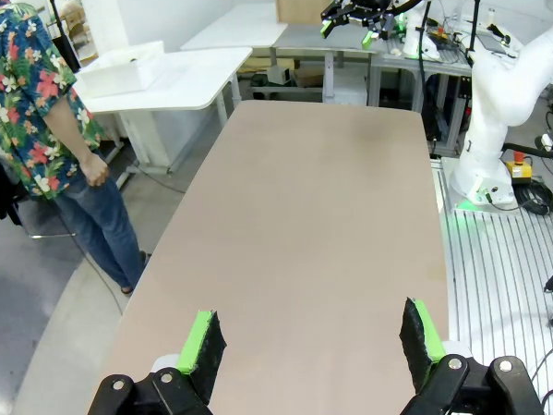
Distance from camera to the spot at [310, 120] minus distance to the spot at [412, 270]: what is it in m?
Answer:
0.4 m
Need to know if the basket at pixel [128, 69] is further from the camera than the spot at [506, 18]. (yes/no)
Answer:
No
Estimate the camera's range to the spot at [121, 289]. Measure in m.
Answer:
1.6 m
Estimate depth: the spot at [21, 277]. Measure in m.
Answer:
1.7 m
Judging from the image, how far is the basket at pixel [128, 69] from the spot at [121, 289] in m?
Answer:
1.1 m
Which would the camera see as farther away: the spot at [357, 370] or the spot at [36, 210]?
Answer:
The spot at [36, 210]
